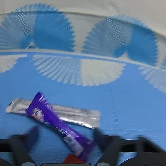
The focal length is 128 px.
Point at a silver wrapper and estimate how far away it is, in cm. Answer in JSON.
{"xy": [75, 115], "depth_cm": 20.9}
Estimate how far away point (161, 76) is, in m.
0.325
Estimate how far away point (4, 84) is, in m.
0.279
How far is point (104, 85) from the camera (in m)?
0.285
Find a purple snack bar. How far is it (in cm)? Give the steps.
Location: (53, 121)
Opposite edges: (31, 101), (91, 152)
Apparent span = √((91 − 31)² + (152 − 101)²) = 79 px
Actual span ≈ 11.6 cm
Distance from the camera = focal length × actual span / apparent span = 128 × 11.6 / 79 = 18.8 cm
